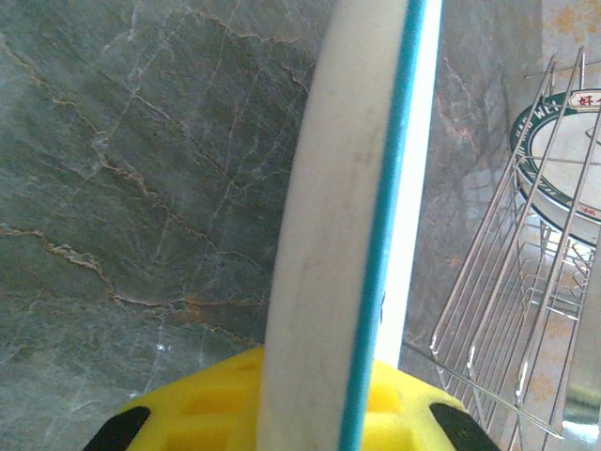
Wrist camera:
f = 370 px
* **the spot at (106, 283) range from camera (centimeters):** 10.7
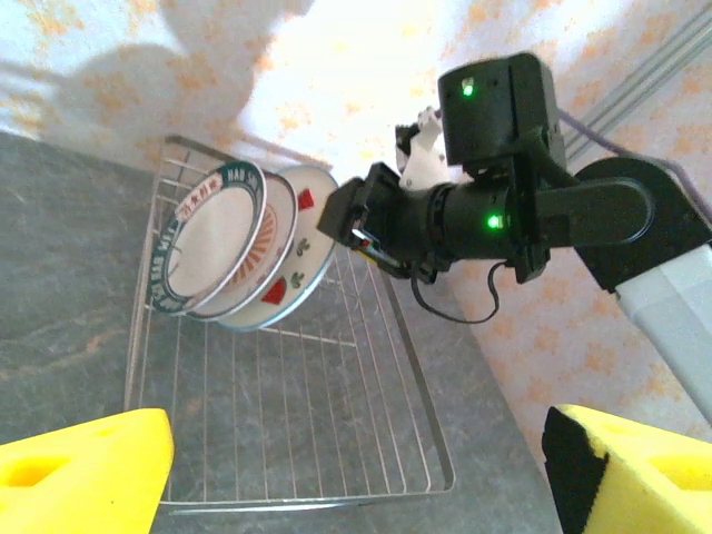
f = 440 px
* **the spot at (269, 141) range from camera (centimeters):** 62.9
